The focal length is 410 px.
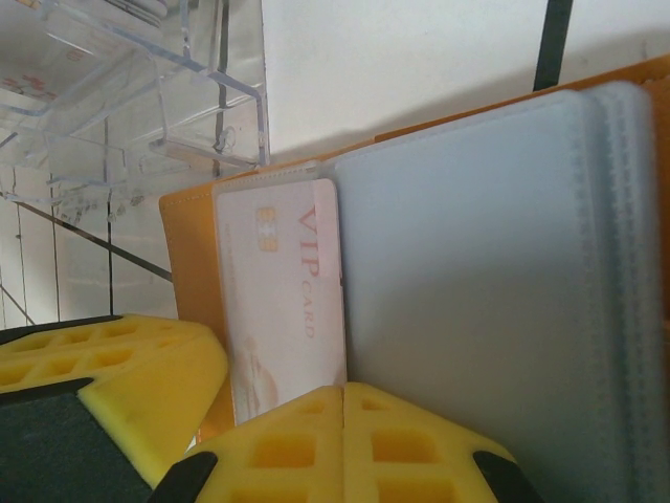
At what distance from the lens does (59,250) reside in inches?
10.71

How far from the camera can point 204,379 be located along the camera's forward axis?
117 millimetres

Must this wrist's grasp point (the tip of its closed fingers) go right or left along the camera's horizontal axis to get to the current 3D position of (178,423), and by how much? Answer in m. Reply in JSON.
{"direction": "left", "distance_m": 0.043}

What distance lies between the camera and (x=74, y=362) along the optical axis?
110mm

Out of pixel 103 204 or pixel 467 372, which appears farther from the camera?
pixel 103 204

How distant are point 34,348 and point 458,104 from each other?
0.134 m

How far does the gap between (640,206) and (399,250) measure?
3.6 centimetres

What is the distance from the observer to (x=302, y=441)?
0.070 metres

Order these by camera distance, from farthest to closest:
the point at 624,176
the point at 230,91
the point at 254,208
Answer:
the point at 230,91 → the point at 254,208 → the point at 624,176

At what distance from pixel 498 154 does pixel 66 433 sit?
0.106 m

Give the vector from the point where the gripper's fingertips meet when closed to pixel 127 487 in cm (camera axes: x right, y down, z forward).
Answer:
(-5.3, 2.2, 0.7)

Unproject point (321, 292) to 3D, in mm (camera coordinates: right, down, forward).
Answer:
(-3, 8, 89)

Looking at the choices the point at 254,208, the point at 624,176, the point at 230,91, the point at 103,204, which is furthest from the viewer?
the point at 103,204

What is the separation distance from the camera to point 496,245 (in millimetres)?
62

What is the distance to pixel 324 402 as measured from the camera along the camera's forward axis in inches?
3.19

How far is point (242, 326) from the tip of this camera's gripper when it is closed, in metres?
0.039

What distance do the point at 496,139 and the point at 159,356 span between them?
3.73 inches

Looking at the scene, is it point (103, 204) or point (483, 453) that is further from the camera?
point (103, 204)

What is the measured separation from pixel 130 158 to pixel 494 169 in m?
0.167

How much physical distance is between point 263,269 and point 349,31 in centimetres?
6.0

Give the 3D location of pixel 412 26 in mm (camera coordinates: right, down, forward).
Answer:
(16, -47, 85)

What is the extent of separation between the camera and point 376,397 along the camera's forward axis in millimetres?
82

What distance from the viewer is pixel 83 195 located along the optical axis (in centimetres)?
22.8

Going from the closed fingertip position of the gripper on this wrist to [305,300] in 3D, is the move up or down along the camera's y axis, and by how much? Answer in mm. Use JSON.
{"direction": "up", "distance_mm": 24}

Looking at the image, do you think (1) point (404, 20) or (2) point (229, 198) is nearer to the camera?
(1) point (404, 20)

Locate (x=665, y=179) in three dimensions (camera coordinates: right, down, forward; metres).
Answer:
(0.045, -0.010, 0.056)

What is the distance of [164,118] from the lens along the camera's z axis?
0.155 m
